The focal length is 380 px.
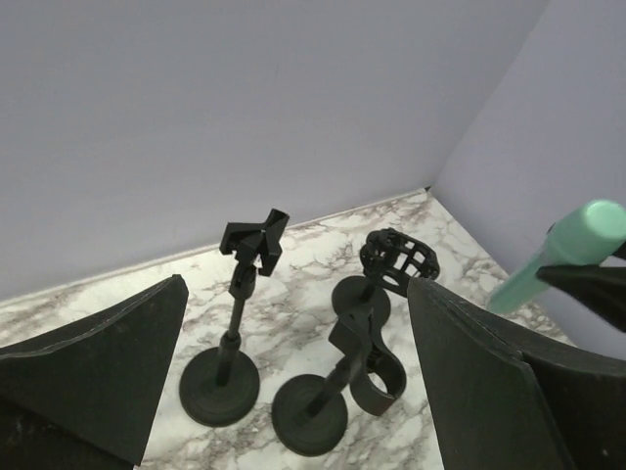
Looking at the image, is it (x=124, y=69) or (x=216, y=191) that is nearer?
(x=124, y=69)

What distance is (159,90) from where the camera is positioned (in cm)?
44.0

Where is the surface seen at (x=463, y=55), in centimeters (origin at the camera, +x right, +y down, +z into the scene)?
(26.4, -33.0, 68.0)

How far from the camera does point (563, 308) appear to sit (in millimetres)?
798

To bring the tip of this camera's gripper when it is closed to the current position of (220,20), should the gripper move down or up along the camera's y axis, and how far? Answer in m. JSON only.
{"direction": "up", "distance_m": 0.260}

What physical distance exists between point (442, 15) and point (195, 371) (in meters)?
0.642

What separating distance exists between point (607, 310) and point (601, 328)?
56.4 cm

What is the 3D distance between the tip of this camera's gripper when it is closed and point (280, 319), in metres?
0.497

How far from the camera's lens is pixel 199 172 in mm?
563

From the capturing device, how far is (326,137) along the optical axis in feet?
2.142

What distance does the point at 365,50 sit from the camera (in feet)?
1.820

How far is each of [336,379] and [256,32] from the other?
1.357 feet

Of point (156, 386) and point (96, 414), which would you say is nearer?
point (96, 414)

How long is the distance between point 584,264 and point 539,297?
604 mm

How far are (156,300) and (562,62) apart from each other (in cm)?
84.6

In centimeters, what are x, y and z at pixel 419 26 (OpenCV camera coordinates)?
(15.7, -32.2, 57.6)

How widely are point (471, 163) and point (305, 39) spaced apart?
22.47 inches

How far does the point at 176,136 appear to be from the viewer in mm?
498

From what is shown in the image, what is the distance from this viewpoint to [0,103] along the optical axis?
0.364 m

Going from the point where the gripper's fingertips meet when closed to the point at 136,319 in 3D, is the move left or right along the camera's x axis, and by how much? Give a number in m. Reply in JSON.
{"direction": "left", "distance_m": 0.044}

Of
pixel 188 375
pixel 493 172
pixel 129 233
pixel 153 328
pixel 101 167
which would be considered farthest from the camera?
pixel 493 172

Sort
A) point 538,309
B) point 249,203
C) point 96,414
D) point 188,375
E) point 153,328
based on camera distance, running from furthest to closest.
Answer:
point 538,309 > point 249,203 > point 188,375 > point 153,328 > point 96,414

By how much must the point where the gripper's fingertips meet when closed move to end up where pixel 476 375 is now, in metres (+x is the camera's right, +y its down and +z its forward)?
(0.044, 0.013, -0.061)

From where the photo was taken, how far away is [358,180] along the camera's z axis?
806mm

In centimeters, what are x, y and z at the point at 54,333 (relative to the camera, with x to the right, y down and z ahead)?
(-6.3, 2.3, 9.1)

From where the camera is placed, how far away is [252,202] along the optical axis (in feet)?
2.216
